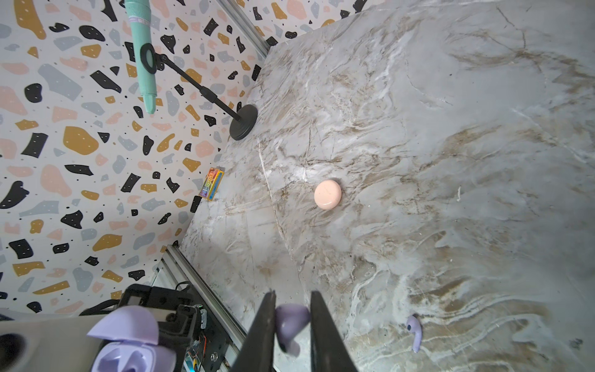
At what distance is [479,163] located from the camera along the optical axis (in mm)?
259

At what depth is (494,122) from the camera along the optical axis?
0.265m

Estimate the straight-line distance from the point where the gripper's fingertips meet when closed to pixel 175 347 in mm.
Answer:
107

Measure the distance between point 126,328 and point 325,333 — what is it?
129 mm

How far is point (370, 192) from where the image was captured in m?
0.330

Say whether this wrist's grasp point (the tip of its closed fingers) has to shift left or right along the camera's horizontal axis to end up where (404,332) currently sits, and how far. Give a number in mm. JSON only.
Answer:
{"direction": "right", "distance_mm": 132}

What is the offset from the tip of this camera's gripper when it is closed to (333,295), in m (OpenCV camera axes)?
(0.060, 0.104, 0.213)

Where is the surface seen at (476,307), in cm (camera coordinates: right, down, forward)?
(19.1, 12.0, 21.6)

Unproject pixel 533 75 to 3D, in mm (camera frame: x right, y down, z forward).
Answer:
(298, -126, 258)

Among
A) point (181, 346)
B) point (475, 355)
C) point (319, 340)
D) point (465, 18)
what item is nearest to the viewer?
point (319, 340)

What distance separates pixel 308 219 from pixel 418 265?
18.3 cm

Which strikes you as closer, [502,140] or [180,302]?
[180,302]

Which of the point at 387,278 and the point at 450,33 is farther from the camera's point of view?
the point at 450,33

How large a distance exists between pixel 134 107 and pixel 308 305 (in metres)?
0.637

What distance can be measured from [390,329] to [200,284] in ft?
1.408

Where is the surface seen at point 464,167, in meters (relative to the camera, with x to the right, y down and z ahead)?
(0.220, -0.019, 0.266)

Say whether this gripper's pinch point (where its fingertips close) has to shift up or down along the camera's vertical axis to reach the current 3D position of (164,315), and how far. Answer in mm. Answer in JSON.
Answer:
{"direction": "down", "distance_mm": 63}

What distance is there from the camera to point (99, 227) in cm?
55.5

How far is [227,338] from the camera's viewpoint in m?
0.391

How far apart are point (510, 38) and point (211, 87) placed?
709 millimetres

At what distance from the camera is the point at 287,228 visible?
40.5cm

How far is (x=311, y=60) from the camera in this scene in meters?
0.565

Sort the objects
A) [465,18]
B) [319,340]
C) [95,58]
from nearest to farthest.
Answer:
[319,340]
[465,18]
[95,58]

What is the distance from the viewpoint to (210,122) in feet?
2.324

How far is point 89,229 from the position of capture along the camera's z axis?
54.3cm

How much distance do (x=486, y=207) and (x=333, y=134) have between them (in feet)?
0.848

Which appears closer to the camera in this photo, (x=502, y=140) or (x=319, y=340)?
(x=319, y=340)
